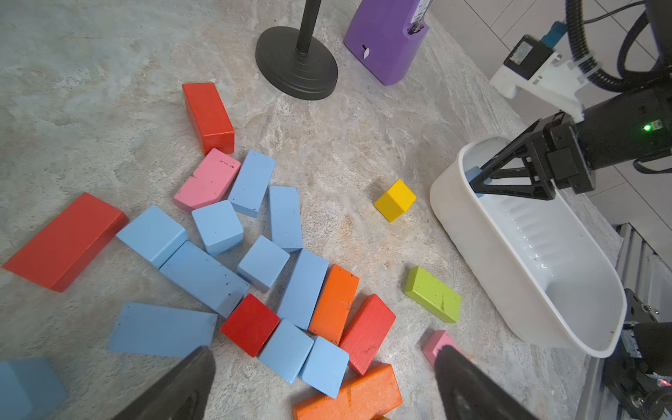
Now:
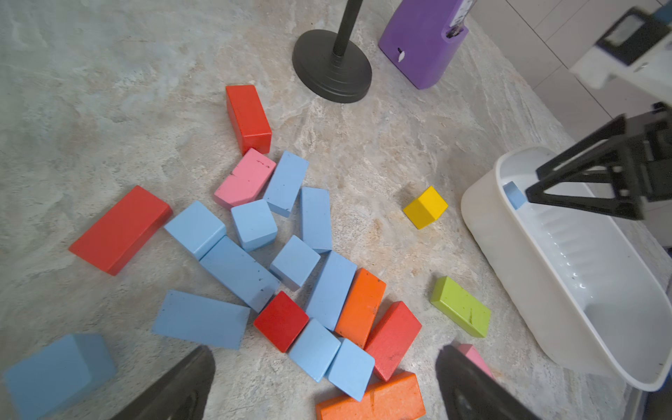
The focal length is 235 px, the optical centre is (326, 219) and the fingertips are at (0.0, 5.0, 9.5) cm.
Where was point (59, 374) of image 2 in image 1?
out of view
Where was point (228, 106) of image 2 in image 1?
[186, 105]
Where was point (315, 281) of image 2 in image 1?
[286, 281]
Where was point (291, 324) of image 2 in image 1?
[262, 327]
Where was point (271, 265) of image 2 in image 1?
[238, 267]
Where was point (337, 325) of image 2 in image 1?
[310, 323]
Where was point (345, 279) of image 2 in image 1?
[317, 277]
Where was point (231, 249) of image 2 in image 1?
[194, 254]
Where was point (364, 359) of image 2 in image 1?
[338, 355]
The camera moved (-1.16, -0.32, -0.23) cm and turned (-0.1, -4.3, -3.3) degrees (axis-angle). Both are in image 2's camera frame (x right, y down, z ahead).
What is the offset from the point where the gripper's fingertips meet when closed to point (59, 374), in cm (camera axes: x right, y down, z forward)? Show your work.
Match in image 1: out of view, so can't triangulate
Depth by eye ≈ 12.4 cm
Right of the camera ≈ -14.2 cm
Down from the camera ≈ 7.7 cm
Offset = (right, down, depth) − fingertips = (-14.2, 7.7, 12.4) − (0.0, 5.0, 9.5) = (-14.2, 2.7, 2.9) cm
Between the fingers? no
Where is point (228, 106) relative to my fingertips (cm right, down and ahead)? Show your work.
Match in image 1: (186, 105)
Lens distortion: small
Without the rotation = (186, 105) rotated by (0.1, 4.3, 3.3) degrees = (215, 102)
Shift in x = 215 − 228 = -13 px
Pixels from centre = 215 − 326 = -111 px
Depth = (focal length × move right − pixels from centre × move ahead) / shift = (235 × (-1.16) − (-111) × (-0.23)) / (-13) = (-272.6 − 25.53) / (-13) = -298.13 / (-13) = 22.9 cm
Right of the camera ≈ -9.6 cm
Down from the camera ≈ -10.3 cm
Offset = (right, down, depth) − fingertips = (-9.6, -10.3, 22.9) − (0.0, 5.0, 9.5) = (-9.6, -15.3, 13.4) cm
Between the fingers? no
